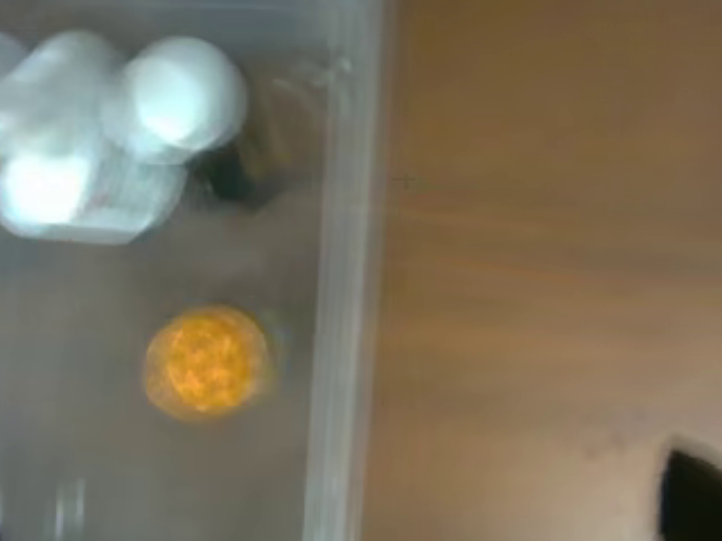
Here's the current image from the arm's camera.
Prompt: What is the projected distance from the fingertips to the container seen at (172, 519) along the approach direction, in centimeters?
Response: The container seen at (172, 519) is 17.0 centimeters ahead.

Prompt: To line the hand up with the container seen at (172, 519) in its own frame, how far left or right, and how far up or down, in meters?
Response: It's 0.051 meters to the left and 0.180 meters down in the gripper's frame.

